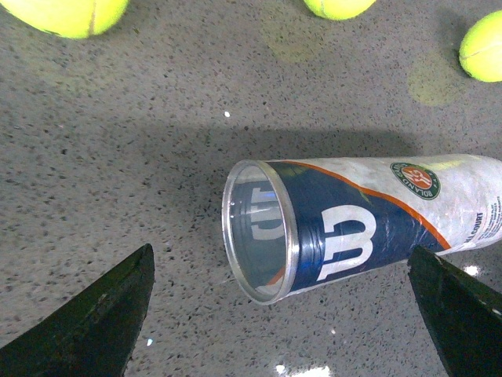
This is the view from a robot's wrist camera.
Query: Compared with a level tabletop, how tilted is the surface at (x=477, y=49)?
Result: ~85°.
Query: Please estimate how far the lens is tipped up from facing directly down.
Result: ~27°.
